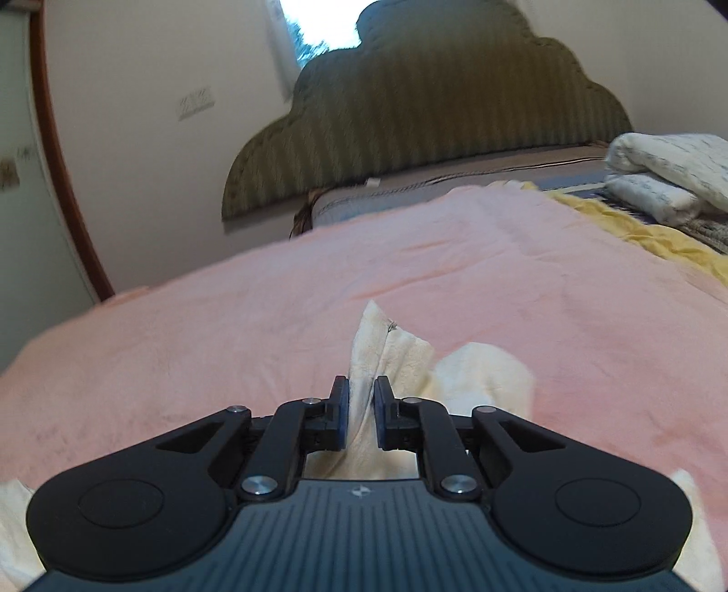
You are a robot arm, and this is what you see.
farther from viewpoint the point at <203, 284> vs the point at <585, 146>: The point at <585, 146>
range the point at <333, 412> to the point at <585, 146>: 185.0cm
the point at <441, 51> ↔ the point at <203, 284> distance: 136.5cm
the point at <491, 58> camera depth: 116.9cm
